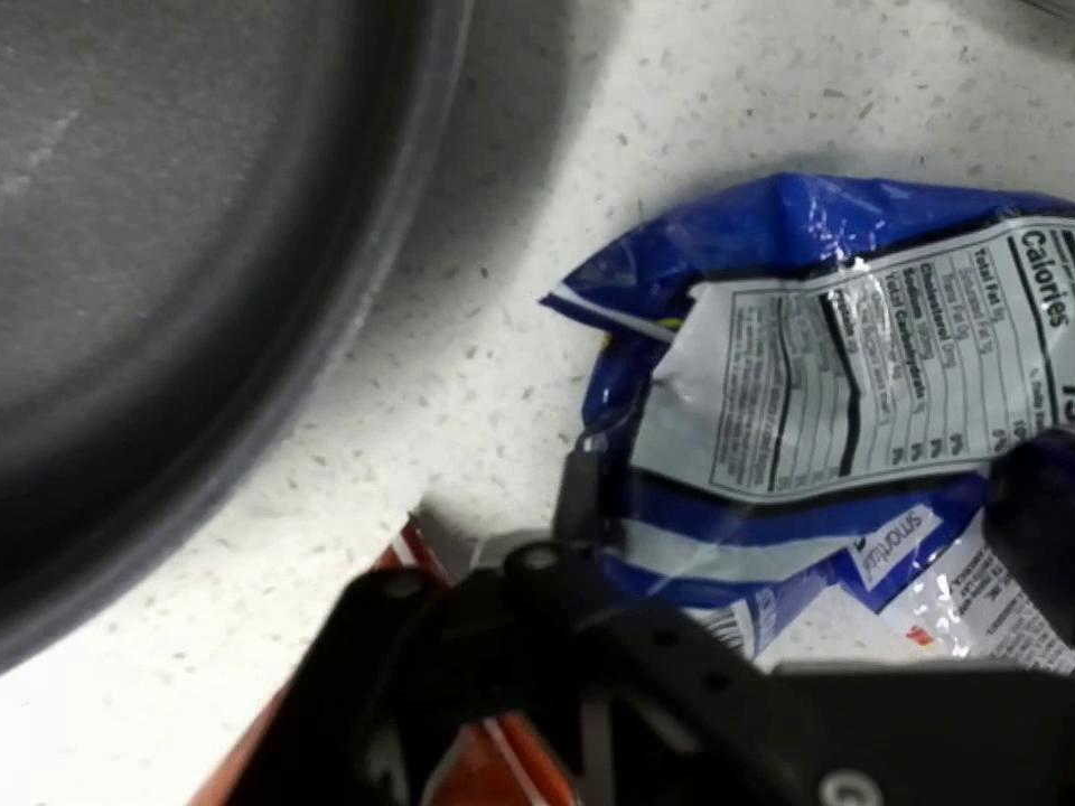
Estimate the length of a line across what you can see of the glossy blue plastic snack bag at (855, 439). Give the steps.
Actual size ~ 7.9 cm
Endpoints: (847, 590), (871, 179)
Size in pixels = sqrt((871 - 847)**2 + (590 - 179)**2) = 412 px
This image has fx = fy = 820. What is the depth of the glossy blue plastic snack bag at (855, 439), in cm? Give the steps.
Depth = focal length * actual size / size in pixels = 820 * 7.9 / 412 = 15.7 cm
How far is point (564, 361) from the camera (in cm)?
18.6
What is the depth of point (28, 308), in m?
0.154
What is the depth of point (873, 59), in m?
0.181
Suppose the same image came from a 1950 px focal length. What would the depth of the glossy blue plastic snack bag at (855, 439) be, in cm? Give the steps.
Depth = focal length * actual size / size in pixels = 1950 * 7.9 / 412 = 37.4 cm
